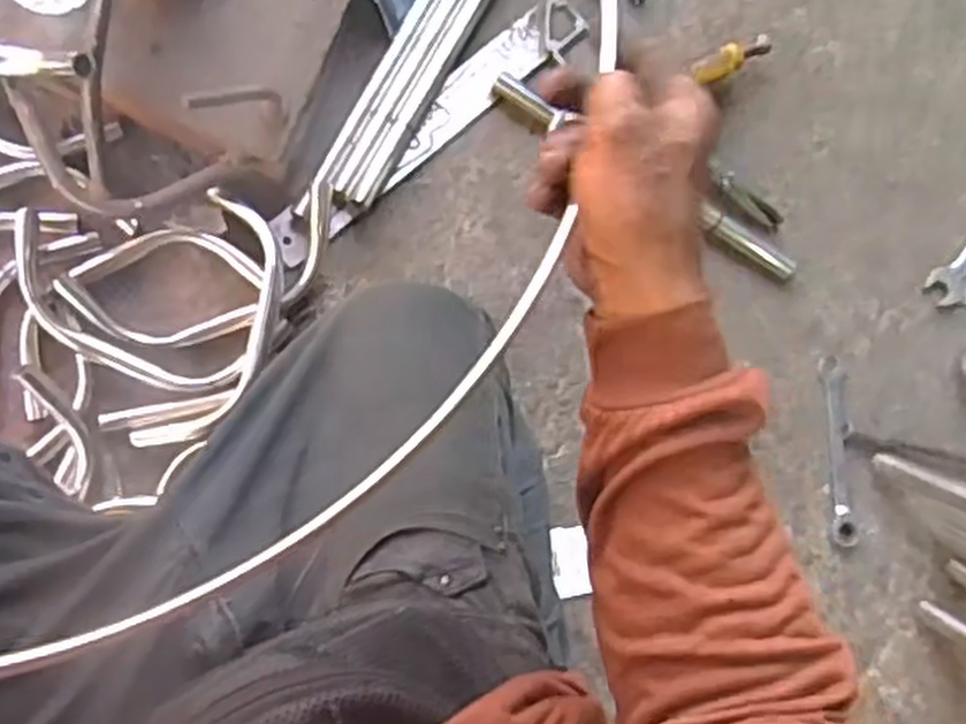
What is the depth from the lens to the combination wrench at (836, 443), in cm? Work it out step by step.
Edges: (833, 357), (845, 551)
Actual size across the line of sight: about 17.1 cm
Size in pixels = sqrt((845 - 833)^2 + (551 - 357)^2) = 194 px
Focal length: about 910 px
Depth = focal length * actual size / size in pixels = 910 * 17.1 / 194 = 80.2 cm
